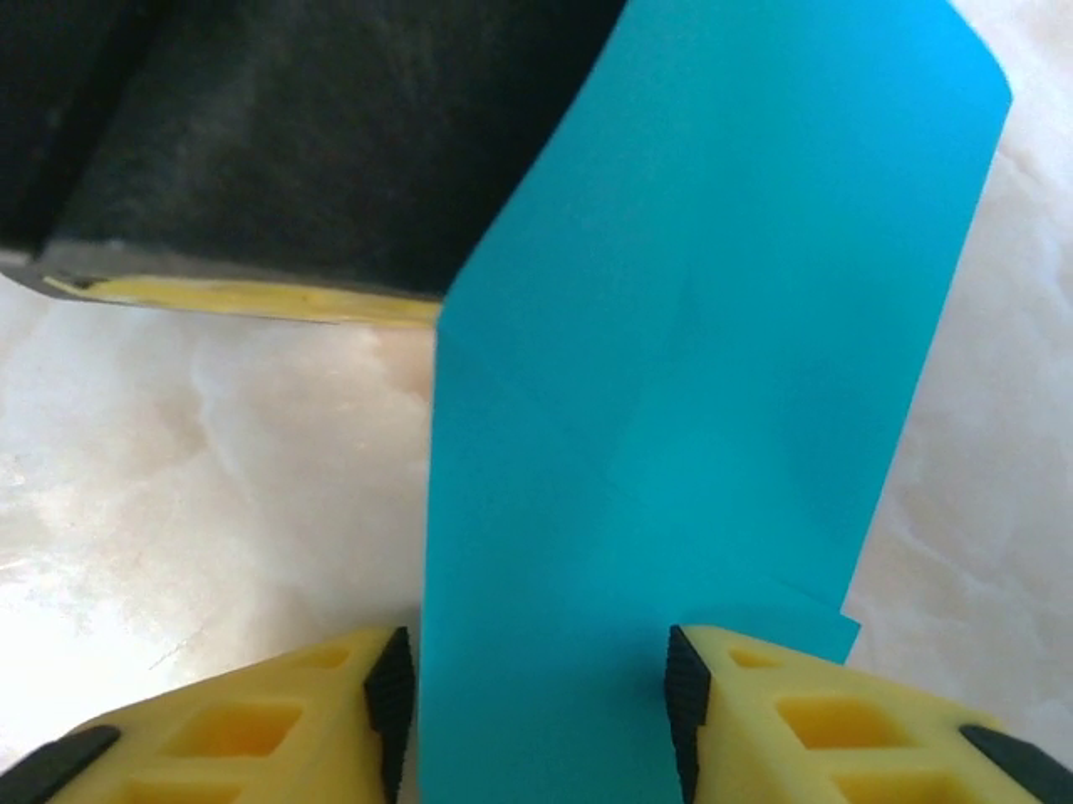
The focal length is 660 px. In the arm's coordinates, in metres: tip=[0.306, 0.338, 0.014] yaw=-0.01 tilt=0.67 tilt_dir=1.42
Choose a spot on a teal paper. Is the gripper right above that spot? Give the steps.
Teal paper: pixel (688, 325)
Where the gripper would land: (539, 655)
Offset right in the image: about 0.024 m
Offset up in the image: about 0.049 m
Image right, in the arm's axes = (cos(yaw), sin(yaw)) = (cos(-0.01), sin(-0.01)) = (1.000, -0.010)
Image up, in the arm's axes = (-sin(yaw), cos(yaw)) = (0.010, 1.000)
Move = offset right * image right + offset up * image up = 0.024 * (1.000, -0.010) + 0.049 * (0.010, 1.000) = (0.024, 0.049) m
New position = tip + move = (0.306, 0.338) + (0.024, 0.049) = (0.330, 0.387) m
Length of the move = sqrt(0.024^2 + 0.049^2) = 0.055 m
Lined up (within 0.02 m)? 0.055 >= 0.02, so no
